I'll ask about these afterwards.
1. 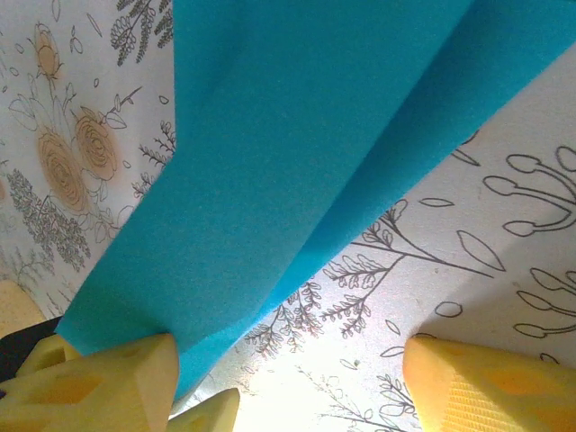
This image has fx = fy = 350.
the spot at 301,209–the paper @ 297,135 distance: 1.7 cm
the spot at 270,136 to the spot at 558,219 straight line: 5.7 cm
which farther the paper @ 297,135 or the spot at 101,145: the spot at 101,145
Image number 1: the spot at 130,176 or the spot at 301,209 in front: the spot at 301,209
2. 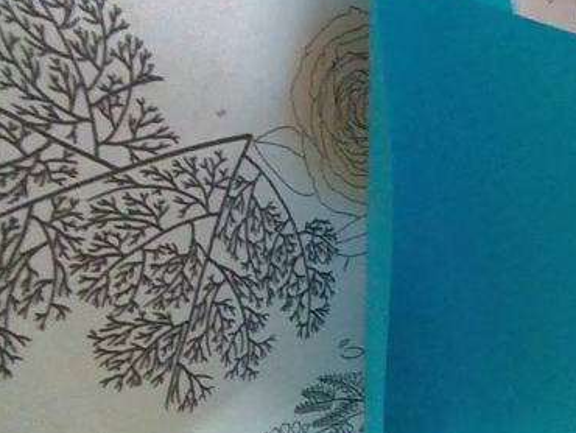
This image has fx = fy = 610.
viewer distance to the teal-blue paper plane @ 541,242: 9.5 cm
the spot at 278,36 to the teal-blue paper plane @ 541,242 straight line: 5.8 cm
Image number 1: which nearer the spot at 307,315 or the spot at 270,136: the spot at 270,136
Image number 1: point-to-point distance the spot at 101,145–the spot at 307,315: 10.3 cm
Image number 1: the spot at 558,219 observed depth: 6.2 cm
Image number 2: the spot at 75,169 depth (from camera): 9.3 cm
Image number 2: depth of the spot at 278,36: 11.0 cm
